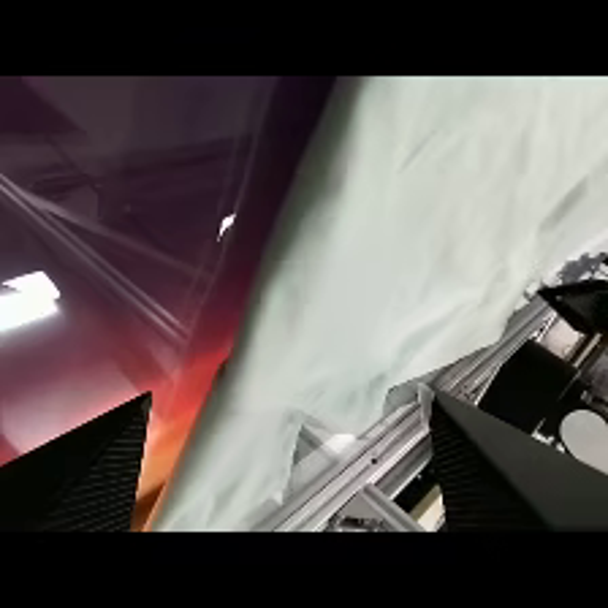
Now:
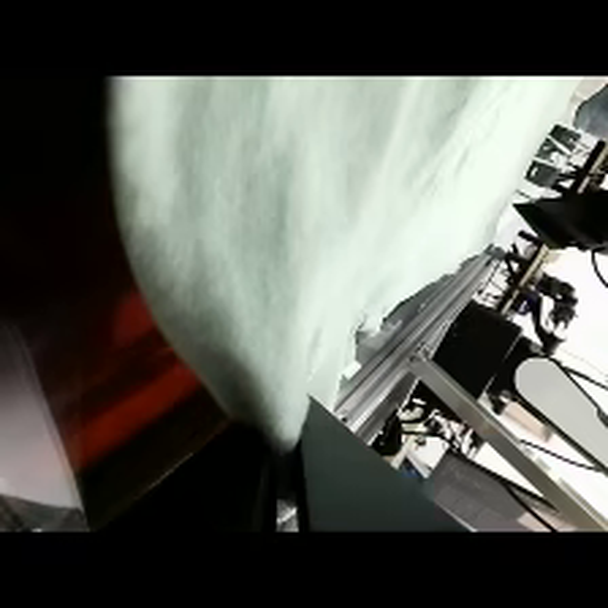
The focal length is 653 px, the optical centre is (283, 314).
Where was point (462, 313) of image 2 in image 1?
[516, 353]
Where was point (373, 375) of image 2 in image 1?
[406, 421]
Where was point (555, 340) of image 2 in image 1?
out of view
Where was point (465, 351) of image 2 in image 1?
[517, 391]
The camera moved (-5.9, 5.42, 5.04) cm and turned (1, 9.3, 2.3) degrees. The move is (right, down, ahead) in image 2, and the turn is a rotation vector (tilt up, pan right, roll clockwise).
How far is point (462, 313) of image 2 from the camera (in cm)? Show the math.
In image 1: (516, 353)
Lens distortion: small
Without the rotation = (516, 353) rotated by (-1, -9.3, -2.3) degrees = (404, 356)
Shift in x = 404 − 462 = -58 px
Pixels from centre = 404 − 283 = 121 px
Depth = (focal length × move right − pixels from centre × move ahead) ÷ shift = (653 × (-5.9) − 121 × 5.04) ÷ (-58) = (-3852.7 − 609.84) ÷ (-58) = -4462.54 ÷ (-58) = 76.9 cm
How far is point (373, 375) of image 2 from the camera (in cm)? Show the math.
In image 1: (406, 421)
Lens distortion: small
Without the rotation = (406, 421) rotated by (-1, -9.3, -2.3) degrees = (303, 428)
Shift in x = 303 − 373 = -70 px
Pixels from centre = 303 − 283 = 20 px
Depth = (focal length × move right − pixels from centre × move ahead) ÷ shift = (653 × (-5.9) − 20 × 5.04) ÷ (-70) = (-3852.7 − 100.8) ÷ (-70) = -3953.5 ÷ (-70) = 56.5 cm
